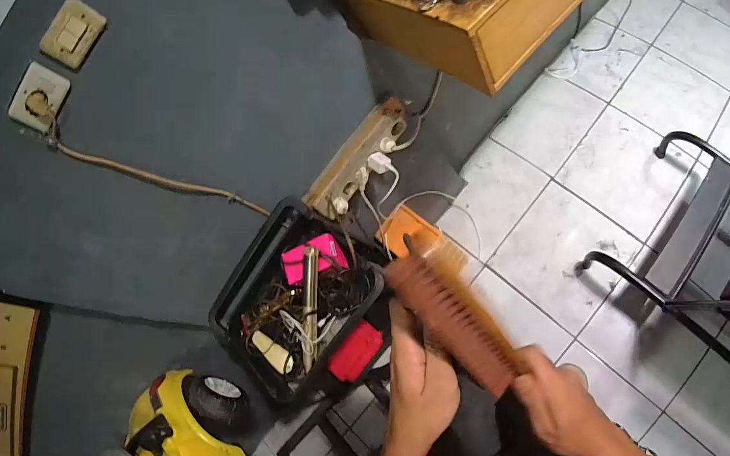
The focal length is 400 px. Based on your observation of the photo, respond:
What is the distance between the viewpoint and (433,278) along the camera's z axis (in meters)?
0.252

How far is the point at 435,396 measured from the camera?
271 millimetres

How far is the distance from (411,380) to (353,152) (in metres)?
0.693

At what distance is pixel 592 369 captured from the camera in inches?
40.51

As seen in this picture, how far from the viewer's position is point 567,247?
3.913 ft

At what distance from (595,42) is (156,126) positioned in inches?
62.07

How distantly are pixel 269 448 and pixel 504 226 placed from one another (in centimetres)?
133.5

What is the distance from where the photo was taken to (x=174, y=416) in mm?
748

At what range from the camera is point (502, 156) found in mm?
1399

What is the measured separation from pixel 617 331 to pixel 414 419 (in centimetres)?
107.5

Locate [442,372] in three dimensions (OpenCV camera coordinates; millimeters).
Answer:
(54, 105, 274)

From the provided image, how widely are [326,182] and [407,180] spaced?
33.9 centimetres

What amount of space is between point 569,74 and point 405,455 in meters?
1.541

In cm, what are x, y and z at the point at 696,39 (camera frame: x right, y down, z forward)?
(131.0, -84.4, 109.4)

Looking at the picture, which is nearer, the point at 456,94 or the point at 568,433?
the point at 568,433

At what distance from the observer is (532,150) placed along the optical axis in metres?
1.351

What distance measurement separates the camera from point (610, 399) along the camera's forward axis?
97.6 centimetres

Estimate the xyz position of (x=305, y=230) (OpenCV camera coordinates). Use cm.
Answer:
(-13.9, 0.6, 92.6)

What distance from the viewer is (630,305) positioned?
1033 millimetres
